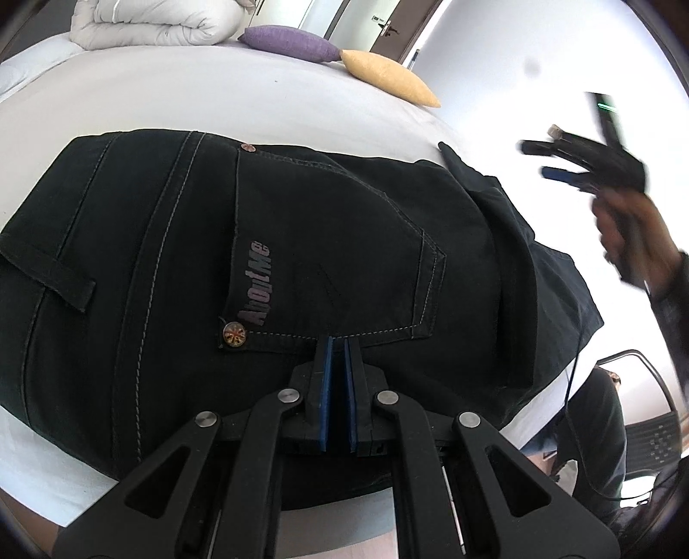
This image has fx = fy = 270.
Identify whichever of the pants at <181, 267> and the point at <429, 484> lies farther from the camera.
pants at <181, 267>
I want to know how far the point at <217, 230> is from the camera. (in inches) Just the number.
5
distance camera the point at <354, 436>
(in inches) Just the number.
3
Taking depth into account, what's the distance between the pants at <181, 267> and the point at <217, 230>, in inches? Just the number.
1
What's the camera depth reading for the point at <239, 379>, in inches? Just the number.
4
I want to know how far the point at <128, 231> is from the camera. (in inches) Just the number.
4
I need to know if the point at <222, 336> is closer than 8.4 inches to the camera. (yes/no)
Yes.
